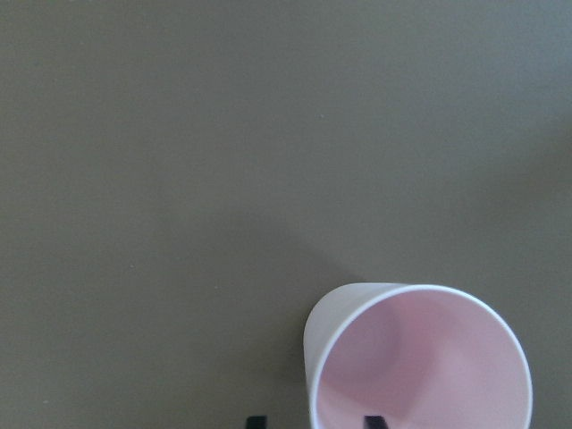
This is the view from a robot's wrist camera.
Question: Compute the depth of pixel (523,281) in camera coordinates.
A: 23.7 centimeters
B: 74.6 centimeters
C: 34.7 centimeters
D: 50.9 centimeters
Answer: A

Question: Estimate depth: pixel (29,180).
A: 20.6 centimeters
B: 12.7 centimeters
Answer: A

Question: I'm checking: pixel (436,139) further than 12 centimeters from the camera?
A: No
B: Yes
Answer: B

